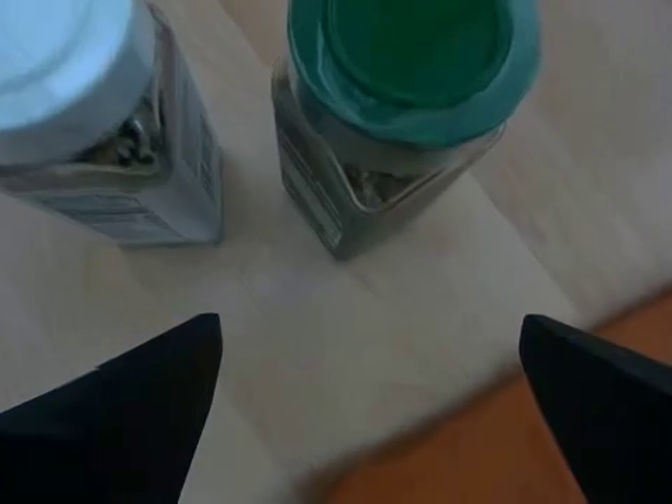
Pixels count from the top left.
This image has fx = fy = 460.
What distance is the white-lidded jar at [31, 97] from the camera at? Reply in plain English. In camera coordinates, the white-lidded jar at [31, 97] has a depth of 2.7 in.
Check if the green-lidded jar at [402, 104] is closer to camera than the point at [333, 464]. yes
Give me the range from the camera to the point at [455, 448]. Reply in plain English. Looking through the camera, the point at [455, 448] is about 6.4 in away.
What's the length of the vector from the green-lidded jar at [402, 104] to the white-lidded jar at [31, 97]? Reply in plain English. The 3D distance between the green-lidded jar at [402, 104] and the white-lidded jar at [31, 97] comes to 2.3 in.
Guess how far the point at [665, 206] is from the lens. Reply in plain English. The range from the camera to the point at [665, 206] is 7.7 in.
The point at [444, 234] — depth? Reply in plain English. The photo places the point at [444, 234] at a depth of 7.3 in.
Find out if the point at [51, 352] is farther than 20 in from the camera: no
